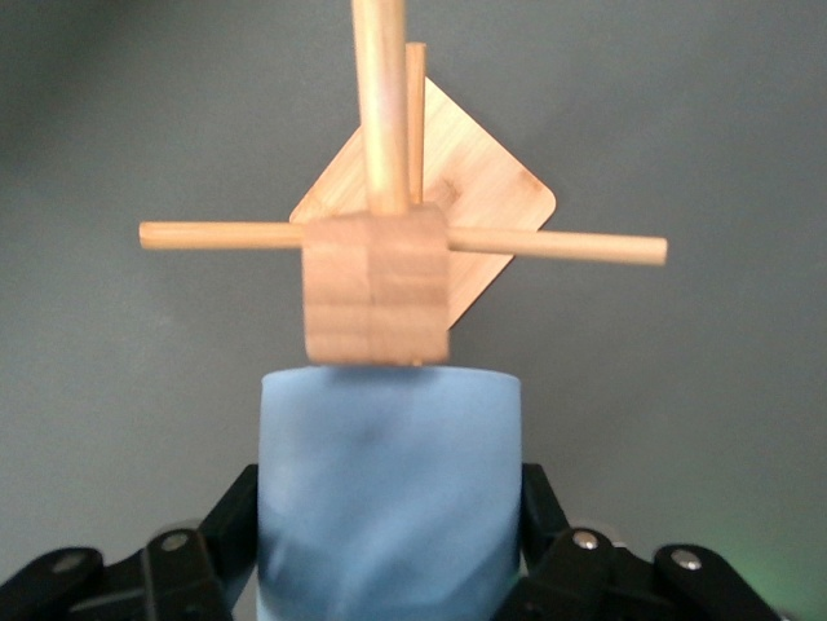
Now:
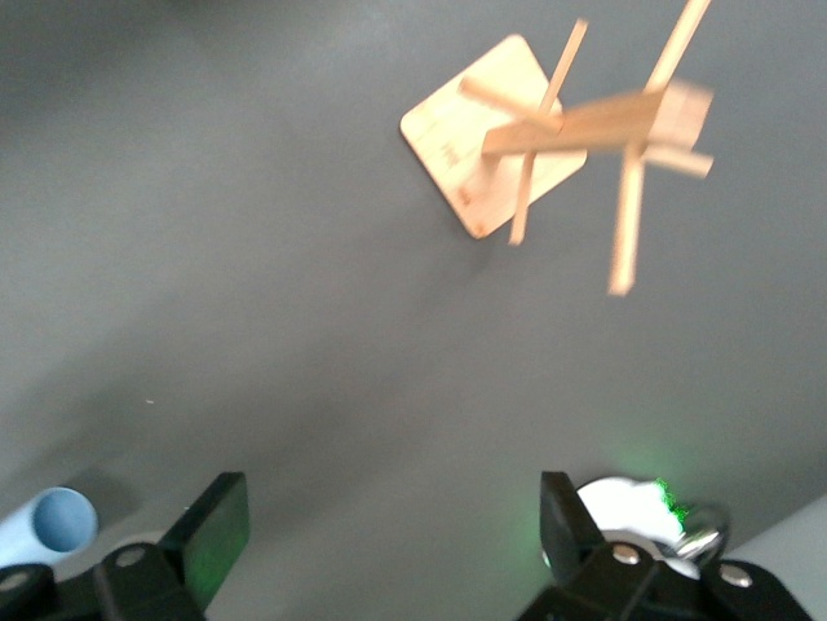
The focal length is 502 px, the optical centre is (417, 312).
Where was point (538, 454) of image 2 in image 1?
hidden
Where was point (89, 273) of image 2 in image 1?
[5, 470]
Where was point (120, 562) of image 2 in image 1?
on the gripper
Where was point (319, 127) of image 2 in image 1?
[200, 252]
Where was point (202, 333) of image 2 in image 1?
[139, 512]
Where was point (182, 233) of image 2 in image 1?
[87, 407]
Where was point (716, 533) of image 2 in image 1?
out of view
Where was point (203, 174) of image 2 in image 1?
[90, 337]
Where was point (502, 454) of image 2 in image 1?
hidden
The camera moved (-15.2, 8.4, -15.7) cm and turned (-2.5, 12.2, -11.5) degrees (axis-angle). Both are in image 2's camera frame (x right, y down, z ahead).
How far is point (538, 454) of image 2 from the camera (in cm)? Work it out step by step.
Match in image 1: hidden, so can't triangulate
Estimated depth ≈ 68.4 cm
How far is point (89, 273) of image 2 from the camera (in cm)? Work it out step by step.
Match in image 1: (5, 470)
Lens distortion: small
Without the rotation = (5, 470) rotated by (2.5, -12.2, 11.5) degrees = (-239, 365)
Disparity in x = -239 - 89 = -328 px
Pixels from centre = -239 - 417 = -656 px
Depth = (focal length * move right - pixels from centre * move ahead) / disparity = (502 * (-15.2) - (-656) * (-15.7)) / (-328) = (-7630.4 - 10299.2) / (-328) = -17929.6 / (-328) = 54.7 cm
